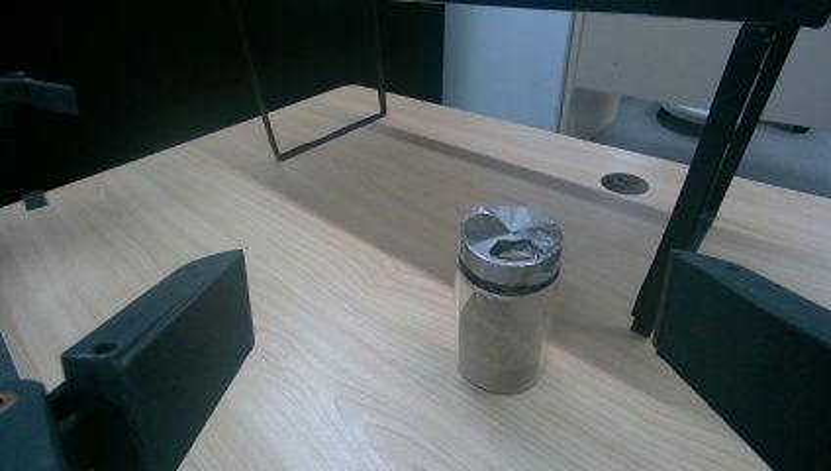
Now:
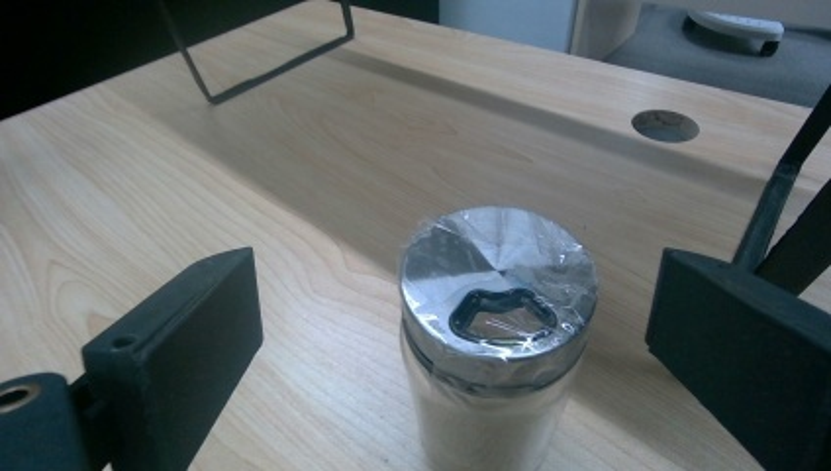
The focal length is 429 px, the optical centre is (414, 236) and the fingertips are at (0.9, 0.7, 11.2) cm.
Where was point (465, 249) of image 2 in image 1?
[494, 223]
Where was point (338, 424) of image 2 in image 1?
[400, 362]
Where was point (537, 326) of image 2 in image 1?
[534, 253]
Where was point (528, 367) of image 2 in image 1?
[529, 272]
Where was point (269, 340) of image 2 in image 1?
[346, 314]
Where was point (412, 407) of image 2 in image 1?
[451, 349]
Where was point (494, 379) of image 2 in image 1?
[512, 280]
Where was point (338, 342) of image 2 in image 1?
[395, 315]
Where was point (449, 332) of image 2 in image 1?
[490, 256]
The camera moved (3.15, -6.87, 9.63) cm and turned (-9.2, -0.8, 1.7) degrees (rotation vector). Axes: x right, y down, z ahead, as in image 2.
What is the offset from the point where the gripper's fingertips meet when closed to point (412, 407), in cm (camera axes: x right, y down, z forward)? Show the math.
Same point in image 1: (451, 349)
Lens distortion: small
With the camera's turn undone = (451, 349) rotated by (9.2, 0.8, -1.7) degrees = (458, 277)
Shift in y = 277 − 407 = -130 px
Pixels from centre = 277 − 236 = 41 px
Depth = (focal length × move down − pixels from centre × move ahead) / shift = (429 × (-6.87) − 41 × 9.63) / (-130) = (-2947.23 − 394.83) / (-130) = -3342.06 / (-130) = 25.7 cm
Right of the camera = (x − centre x) × depth / focal length = (412 − 414) × 25.7 / 429 = -0.1 cm
Down from the camera = (y − centre y) × depth / focal length = (407 − 236) × 25.7 / 429 = 10.2 cm
Offset = (right, down, depth) − fingertips = (-0.1, 10.2, 25.7) − (0.9, 0.7, 11.2) = (-1.0, 9.5, 14.5) cm
If I closed now, would that point be between the fingertips? no
